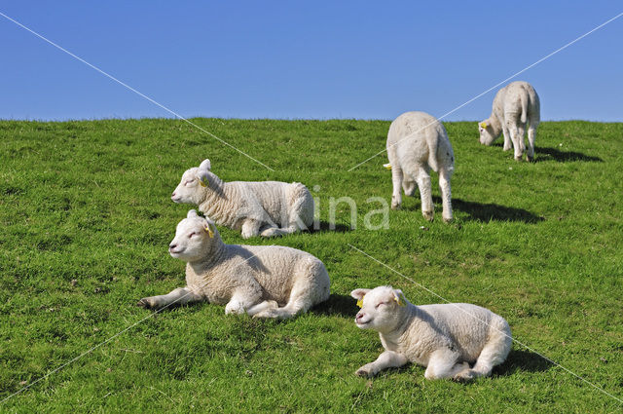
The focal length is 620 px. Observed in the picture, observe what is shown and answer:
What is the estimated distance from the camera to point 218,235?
8.60 metres

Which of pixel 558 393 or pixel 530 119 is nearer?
pixel 558 393

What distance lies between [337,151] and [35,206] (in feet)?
34.0

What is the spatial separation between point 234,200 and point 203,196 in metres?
0.60

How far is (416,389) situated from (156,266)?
498 centimetres

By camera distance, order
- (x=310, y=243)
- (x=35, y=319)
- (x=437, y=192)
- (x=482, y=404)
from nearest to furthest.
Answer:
(x=482, y=404) → (x=35, y=319) → (x=310, y=243) → (x=437, y=192)

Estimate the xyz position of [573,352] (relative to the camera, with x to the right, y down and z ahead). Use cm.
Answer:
(358, 198, 841)

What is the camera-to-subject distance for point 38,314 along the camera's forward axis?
8.41 m

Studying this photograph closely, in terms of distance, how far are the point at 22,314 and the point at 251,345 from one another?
3.33 m

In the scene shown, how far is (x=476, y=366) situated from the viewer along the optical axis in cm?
725

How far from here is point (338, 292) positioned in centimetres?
962

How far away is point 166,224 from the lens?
39.9ft

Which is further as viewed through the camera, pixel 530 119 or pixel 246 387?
pixel 530 119

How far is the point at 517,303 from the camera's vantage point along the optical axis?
9.93 m

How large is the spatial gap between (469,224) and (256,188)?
15.4 ft

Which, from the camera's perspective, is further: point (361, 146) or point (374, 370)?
point (361, 146)

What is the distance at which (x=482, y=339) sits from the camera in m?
7.41

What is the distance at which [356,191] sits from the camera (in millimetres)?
15695

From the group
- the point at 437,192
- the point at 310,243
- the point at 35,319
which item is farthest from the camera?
the point at 437,192

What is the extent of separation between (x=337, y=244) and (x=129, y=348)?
501 cm

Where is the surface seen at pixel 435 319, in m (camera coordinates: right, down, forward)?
(1.48, 1.35, 7.34)

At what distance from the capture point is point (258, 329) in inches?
310

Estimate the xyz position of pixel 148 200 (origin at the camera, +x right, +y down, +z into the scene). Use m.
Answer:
(-3.59, -0.15, 13.57)
